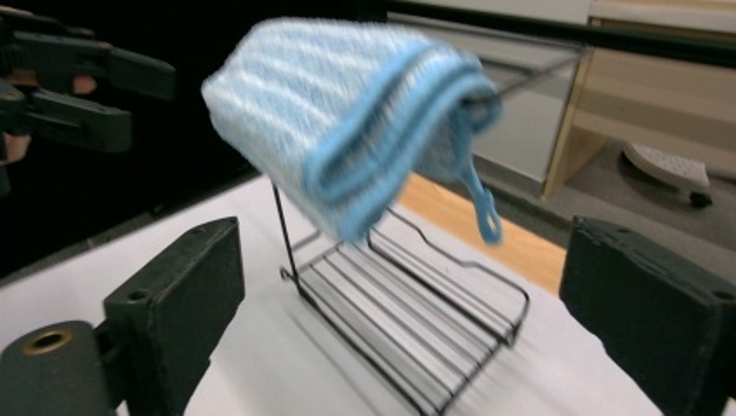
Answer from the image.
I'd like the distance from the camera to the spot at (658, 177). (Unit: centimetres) ~147.7 centimetres.
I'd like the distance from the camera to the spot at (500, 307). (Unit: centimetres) ~38.7 centimetres.
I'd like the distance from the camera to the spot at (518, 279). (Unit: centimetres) ~41.4 centimetres.
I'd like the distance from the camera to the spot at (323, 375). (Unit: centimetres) ~33.9 centimetres.
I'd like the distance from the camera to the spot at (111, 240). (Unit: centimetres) ~141.4 centimetres.
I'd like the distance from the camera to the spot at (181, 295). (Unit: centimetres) ~6.8 centimetres.
